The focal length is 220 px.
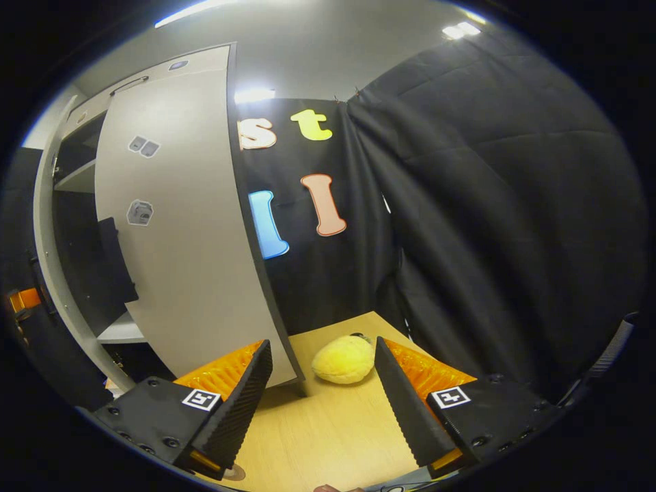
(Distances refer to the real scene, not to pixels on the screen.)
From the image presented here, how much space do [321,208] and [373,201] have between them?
0.276 m

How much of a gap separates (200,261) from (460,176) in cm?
80.7

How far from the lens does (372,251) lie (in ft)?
3.369

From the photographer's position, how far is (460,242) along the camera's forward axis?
699mm

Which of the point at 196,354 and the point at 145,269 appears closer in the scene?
the point at 145,269

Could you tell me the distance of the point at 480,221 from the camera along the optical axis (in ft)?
1.978

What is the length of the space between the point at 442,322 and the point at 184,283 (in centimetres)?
97.5

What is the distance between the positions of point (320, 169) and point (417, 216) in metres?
0.500

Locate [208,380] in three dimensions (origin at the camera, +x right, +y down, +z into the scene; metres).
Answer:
(-0.061, 0.078, 0.078)

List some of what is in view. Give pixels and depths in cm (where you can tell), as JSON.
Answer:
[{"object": "wooden table", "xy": [328, 430]}, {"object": "yellow plush toy", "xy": [344, 359], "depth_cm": 54.1}]

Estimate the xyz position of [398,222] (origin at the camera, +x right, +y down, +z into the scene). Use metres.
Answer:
(0.329, -0.125, 0.966)

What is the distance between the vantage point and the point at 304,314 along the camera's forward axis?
34.66 inches

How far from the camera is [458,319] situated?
0.741 m

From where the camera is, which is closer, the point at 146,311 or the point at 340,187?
the point at 146,311

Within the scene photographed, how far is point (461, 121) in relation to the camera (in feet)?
1.756

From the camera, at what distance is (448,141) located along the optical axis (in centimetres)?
61.9

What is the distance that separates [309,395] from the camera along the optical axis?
487 millimetres

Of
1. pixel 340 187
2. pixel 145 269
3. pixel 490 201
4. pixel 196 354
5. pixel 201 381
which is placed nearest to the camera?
pixel 201 381
